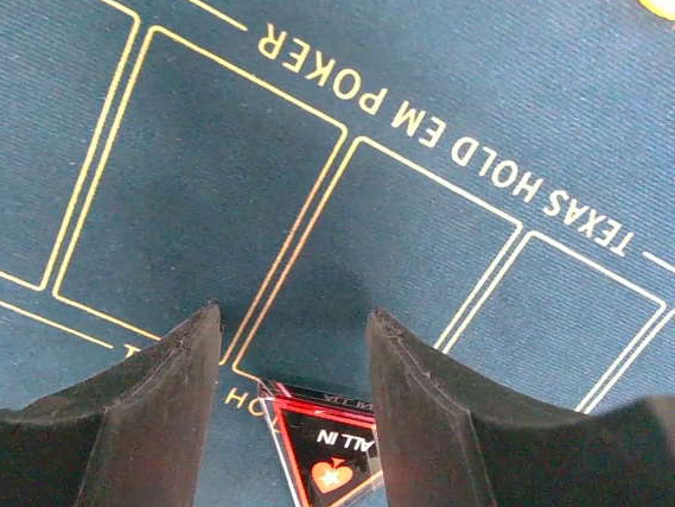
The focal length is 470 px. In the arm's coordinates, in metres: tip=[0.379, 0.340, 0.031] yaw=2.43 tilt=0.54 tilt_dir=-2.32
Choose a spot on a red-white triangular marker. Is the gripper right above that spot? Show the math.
Red-white triangular marker: at (329, 448)
Where the gripper would land: (291, 312)
Error right in the image ≈ 0.013 m
Error up in the image ≈ -0.051 m
Image right, in the arm's axes = (cos(yaw), sin(yaw)) = (cos(2.43), sin(2.43)) = (-0.757, 0.653)
Image up, in the arm's axes = (-sin(yaw), cos(yaw)) = (-0.653, -0.757)
Move = error right × image right + error up × image up = 0.013 × (-0.757, 0.653) + (-0.051) × (-0.653, -0.757) = (0.023, 0.047) m
Goal = tip + move = (0.379, 0.340) + (0.023, 0.047) = (0.402, 0.387) m
Distance to move = √(0.023² + 0.047²) = 0.052 m
Lined up (within 0.02 m)? 0.052 ≥ 0.02, so no
